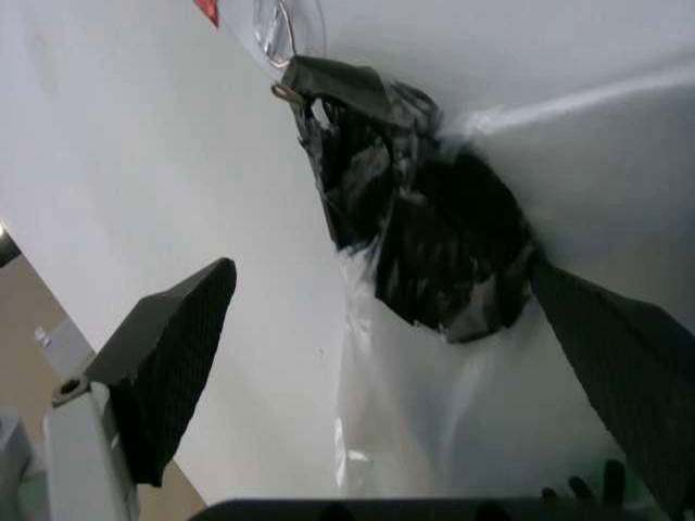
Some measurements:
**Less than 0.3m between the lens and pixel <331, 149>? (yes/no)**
Yes.

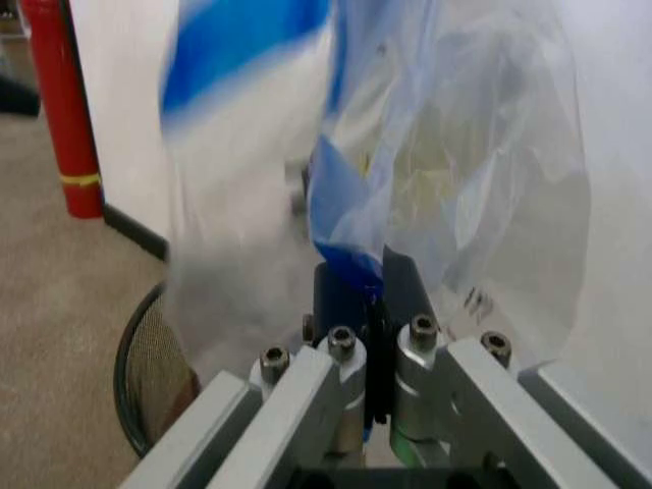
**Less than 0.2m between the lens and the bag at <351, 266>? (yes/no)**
Yes.

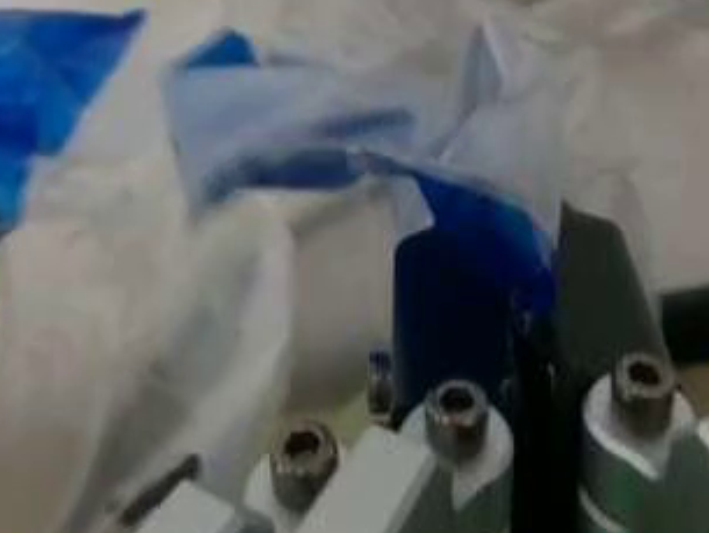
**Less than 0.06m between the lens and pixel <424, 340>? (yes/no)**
No.

